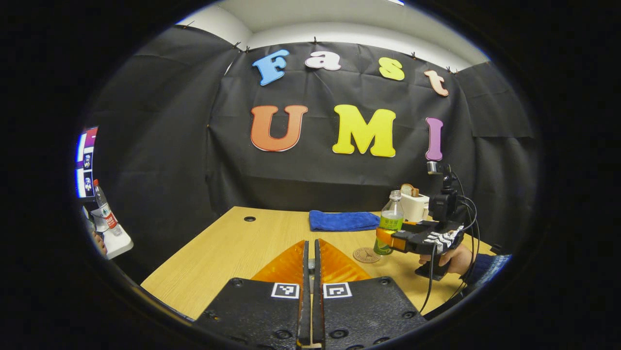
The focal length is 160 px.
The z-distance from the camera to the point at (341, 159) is 0.754 metres.
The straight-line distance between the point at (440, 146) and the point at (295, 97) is 0.926 metres.
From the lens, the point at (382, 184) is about 0.739 metres away.
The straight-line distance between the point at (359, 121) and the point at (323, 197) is 0.489 metres.
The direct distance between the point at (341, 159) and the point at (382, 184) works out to 0.259 metres.
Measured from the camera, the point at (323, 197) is 0.769 metres away.
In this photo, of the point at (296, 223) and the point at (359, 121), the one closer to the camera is the point at (296, 223).
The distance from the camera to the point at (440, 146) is 0.663 metres.
